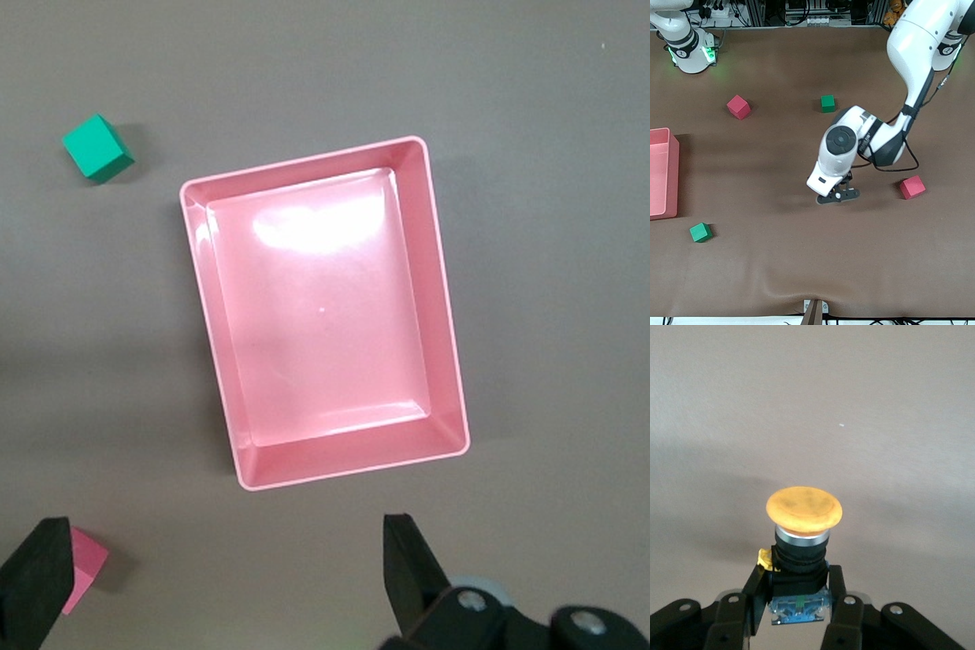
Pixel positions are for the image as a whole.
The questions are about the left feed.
Fingertips to the pink tray seen at (445, 341): how far?
[A] 17.2 inches [B] 32.7 inches
A
